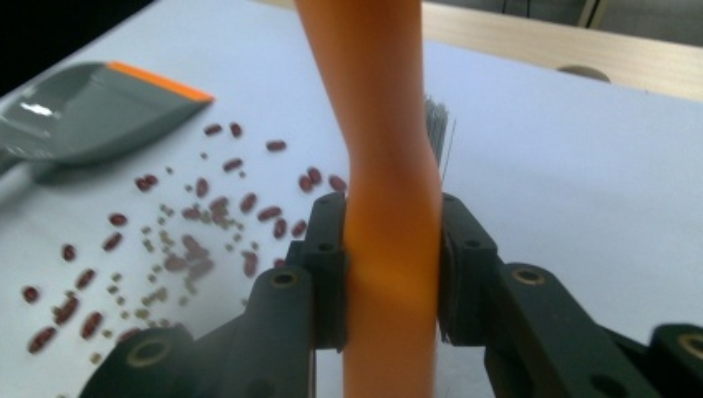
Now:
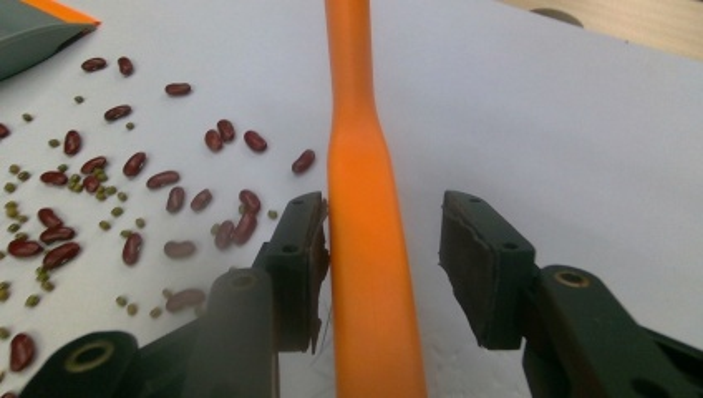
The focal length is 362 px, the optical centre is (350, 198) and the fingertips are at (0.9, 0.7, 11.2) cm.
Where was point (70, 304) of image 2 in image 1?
[209, 304]
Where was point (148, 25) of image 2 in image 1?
[250, 98]
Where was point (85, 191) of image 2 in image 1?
[213, 222]
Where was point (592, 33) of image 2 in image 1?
[615, 86]
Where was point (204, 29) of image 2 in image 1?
[292, 98]
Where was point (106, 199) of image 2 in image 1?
[228, 228]
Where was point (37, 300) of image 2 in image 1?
[185, 301]
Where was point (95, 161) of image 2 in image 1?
[218, 200]
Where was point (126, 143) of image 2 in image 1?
[240, 186]
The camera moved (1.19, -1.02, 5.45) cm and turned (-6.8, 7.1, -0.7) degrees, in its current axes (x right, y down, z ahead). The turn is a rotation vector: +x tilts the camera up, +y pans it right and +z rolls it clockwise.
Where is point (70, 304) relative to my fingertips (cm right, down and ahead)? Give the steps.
Match in image 1: (209, 304)
Lens distortion: small
With the camera's turn undone = (209, 304) rotated by (6.8, -7.1, 0.7) degrees = (158, 261)
Disparity in x = 158 - 70 = 88 px
Pixels from centre = 158 - 350 = -192 px
Depth = (focal length * move right - pixels from centre * move ahead) / disparity = (362 * 1.19 - (-192) * 5.45) / 88 = (430.78 - (-1046.4)) / 88 = 1477.18 / 88 = 16.8 cm
Right of the camera: about -13.2 cm
Down from the camera: about 5.0 cm
Offset = (right, down, depth) - fingertips = (-13.2, 5.0, 16.8) - (0.9, 0.7, 11.2) = (-14.1, 4.3, 5.6) cm
Would the fingertips close on that exact spot? no
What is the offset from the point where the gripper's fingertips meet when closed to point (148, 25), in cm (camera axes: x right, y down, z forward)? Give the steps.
Match in image 1: (250, 98)
Lens distortion: small
With the camera's turn undone = (250, 98) rotated by (6.8, -7.1, 0.7) degrees = (196, 43)
Disparity in x = 196 - 148 = 48 px
Pixels from centre = 196 - 350 = -154 px
Depth = (focal length * move right - pixels from centre * move ahead) / disparity = (362 * 1.19 - (-154) * 5.45) / 48 = (430.78 - (-839.3)) / 48 = 1270.08 / 48 = 26.5 cm
Right of the camera: about -15.0 cm
Down from the camera: about -12.8 cm
Offset = (right, down, depth) - fingertips = (-15.0, -12.8, 26.5) - (0.9, 0.7, 11.2) = (-15.9, -13.5, 15.3) cm
Would the fingertips close on that exact spot? no
